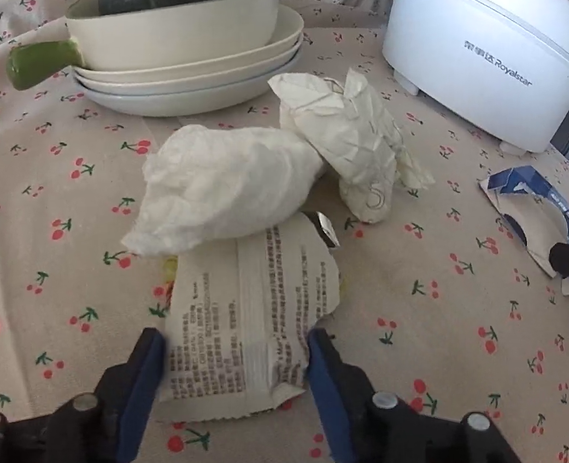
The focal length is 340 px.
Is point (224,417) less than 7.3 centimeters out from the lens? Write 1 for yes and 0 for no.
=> 0
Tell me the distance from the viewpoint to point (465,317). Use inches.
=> 5.5
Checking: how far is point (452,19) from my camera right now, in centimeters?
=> 21.1
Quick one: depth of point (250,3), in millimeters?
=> 160
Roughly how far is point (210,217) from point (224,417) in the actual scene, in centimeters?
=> 6.8
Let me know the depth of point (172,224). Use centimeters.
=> 10.7
